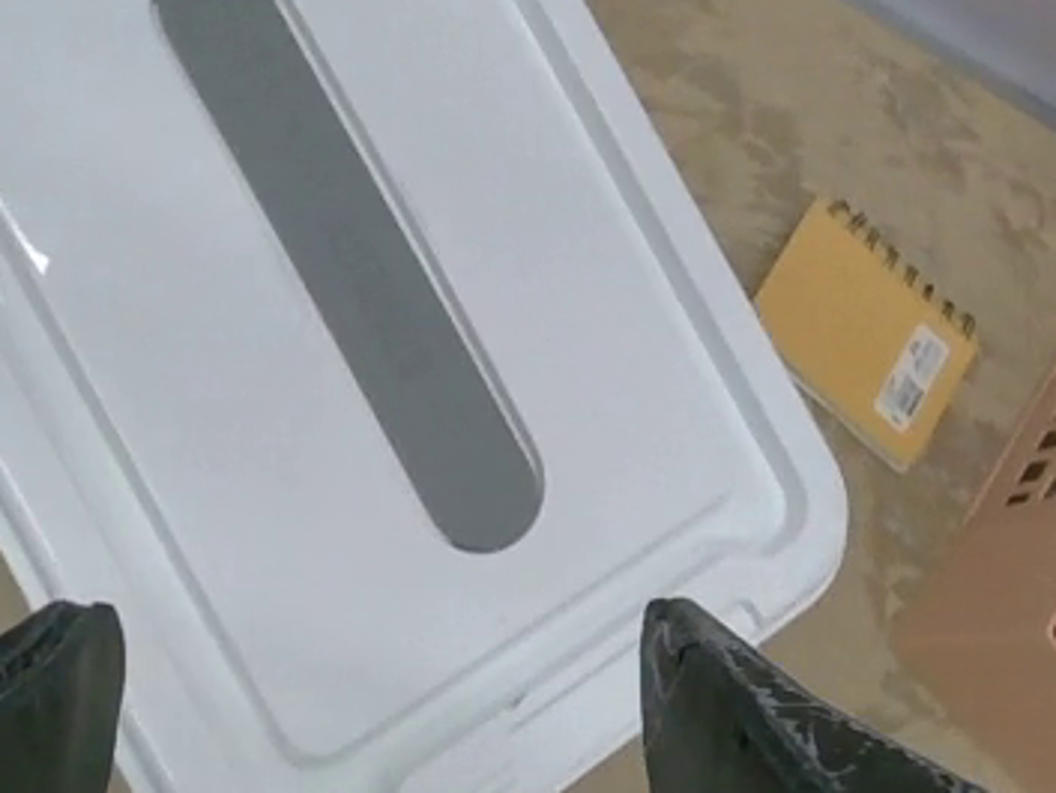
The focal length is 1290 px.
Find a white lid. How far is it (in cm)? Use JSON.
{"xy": [189, 85], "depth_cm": 31.7}
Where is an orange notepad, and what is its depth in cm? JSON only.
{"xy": [878, 345], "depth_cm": 57.4}
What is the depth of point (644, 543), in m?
0.340
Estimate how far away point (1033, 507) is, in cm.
54.8
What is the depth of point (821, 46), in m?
0.612
